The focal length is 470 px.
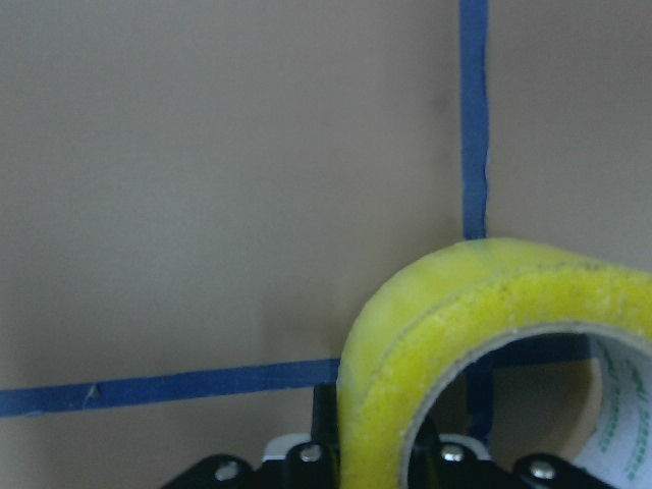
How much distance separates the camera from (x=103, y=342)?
0.555ft

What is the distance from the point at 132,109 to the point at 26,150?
38mm

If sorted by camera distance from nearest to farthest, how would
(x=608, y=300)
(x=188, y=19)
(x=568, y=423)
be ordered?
(x=608, y=300) → (x=188, y=19) → (x=568, y=423)

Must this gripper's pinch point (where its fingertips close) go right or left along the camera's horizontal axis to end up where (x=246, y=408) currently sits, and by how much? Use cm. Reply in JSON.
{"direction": "left", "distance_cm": 4.3}

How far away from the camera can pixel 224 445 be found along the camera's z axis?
17.7 cm

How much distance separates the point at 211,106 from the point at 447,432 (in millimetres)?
151

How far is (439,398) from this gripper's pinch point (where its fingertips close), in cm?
3.7

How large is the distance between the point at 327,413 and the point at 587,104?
0.144 meters

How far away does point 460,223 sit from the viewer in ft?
0.574

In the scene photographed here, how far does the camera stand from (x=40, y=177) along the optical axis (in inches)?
6.35

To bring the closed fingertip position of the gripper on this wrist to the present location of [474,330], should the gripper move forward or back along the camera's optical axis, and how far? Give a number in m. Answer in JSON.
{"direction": "back", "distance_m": 0.047}

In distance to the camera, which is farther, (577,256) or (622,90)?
(622,90)

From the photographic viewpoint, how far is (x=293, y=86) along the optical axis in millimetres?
165

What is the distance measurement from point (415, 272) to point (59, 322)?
0.414ft

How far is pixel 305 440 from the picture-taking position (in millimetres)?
123

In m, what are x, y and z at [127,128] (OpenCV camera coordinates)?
(-0.070, -0.039, 0.162)

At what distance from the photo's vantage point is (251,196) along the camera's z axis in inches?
6.60

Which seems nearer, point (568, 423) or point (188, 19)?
point (188, 19)

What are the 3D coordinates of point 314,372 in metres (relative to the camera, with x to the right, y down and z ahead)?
(-0.006, 0.048, 0.177)

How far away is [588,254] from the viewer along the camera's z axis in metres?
0.181

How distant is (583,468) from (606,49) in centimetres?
15.1

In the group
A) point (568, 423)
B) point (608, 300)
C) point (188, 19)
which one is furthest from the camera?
point (568, 423)

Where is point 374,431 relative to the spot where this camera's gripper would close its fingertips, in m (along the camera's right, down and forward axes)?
(-0.001, -0.012, -0.044)

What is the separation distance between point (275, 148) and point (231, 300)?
2.24 inches

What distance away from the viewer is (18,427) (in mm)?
170

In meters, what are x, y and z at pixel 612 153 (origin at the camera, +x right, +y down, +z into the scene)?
(0.107, -0.034, 0.178)

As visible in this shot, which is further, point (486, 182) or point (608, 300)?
point (486, 182)
